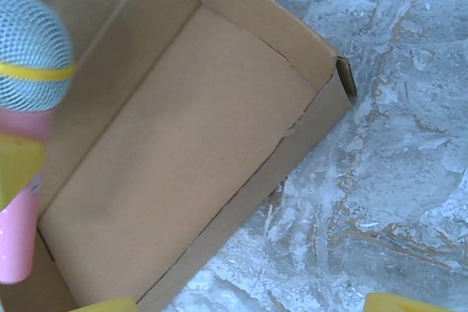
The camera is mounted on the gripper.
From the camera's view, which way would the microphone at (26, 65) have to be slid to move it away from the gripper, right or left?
left

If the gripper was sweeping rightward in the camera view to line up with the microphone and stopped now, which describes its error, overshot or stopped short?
overshot

